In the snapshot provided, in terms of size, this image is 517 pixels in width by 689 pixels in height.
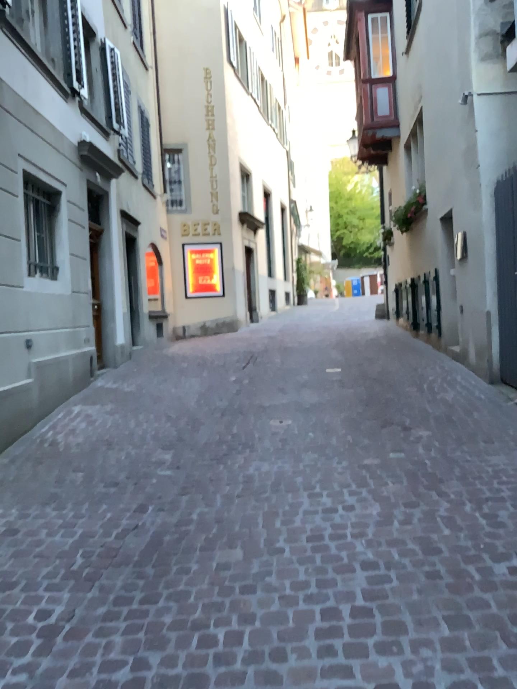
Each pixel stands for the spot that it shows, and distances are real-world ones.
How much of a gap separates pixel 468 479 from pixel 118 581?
204 centimetres

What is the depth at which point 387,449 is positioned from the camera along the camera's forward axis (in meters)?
4.08

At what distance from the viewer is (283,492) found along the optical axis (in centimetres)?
345

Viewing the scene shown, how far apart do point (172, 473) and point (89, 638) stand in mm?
1814

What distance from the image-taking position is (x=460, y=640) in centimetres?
193

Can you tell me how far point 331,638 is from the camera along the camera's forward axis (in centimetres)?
201

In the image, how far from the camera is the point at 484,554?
8.14ft

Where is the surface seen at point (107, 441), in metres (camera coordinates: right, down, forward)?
(-1.24, 0.86, 4.79)

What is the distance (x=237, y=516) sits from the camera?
316 centimetres

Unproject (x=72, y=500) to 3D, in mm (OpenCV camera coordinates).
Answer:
(-1122, 995, 3516)

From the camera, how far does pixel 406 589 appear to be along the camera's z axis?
2266 millimetres

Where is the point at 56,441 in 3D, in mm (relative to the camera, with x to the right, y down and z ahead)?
(-1668, 868, 4809)

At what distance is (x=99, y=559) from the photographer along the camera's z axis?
277 cm

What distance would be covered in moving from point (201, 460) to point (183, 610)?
1.96 m

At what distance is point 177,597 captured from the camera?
7.82 ft

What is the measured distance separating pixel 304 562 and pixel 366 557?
0.90 ft
